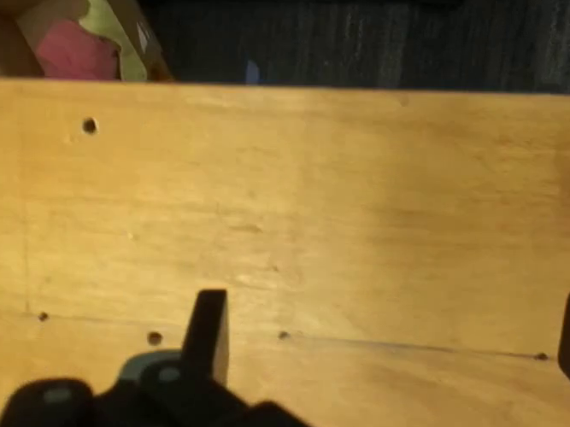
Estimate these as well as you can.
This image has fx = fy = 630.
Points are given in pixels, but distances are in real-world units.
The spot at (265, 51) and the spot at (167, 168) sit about 899 mm from each other.
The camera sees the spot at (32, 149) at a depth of 361 mm.
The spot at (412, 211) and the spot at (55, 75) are 1029 mm apart.
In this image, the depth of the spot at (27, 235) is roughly 370 mm.
